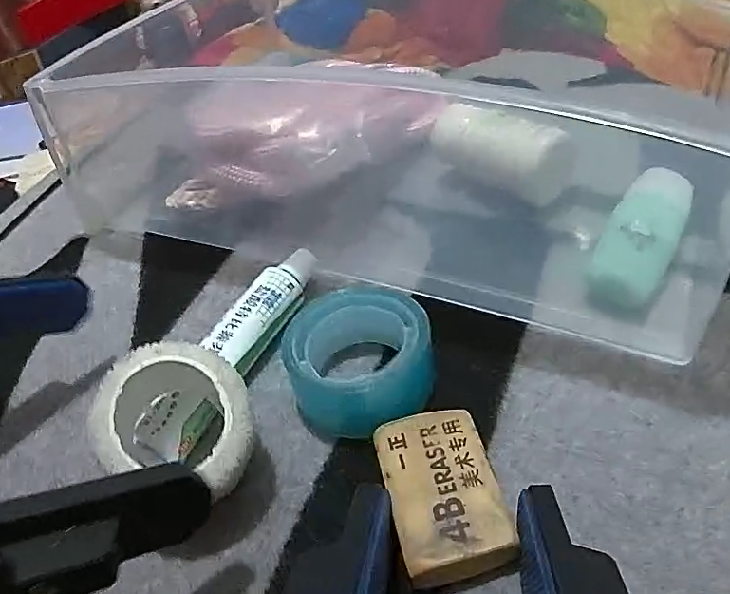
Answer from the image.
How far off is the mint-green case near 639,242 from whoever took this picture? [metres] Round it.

0.13 metres

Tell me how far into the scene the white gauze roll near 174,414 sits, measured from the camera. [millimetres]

134 millimetres

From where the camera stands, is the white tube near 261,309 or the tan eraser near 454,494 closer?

the tan eraser

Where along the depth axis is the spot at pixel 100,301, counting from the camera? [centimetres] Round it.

21 centimetres

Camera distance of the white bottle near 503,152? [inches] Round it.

5 inches

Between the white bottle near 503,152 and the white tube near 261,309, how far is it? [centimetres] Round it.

8 centimetres

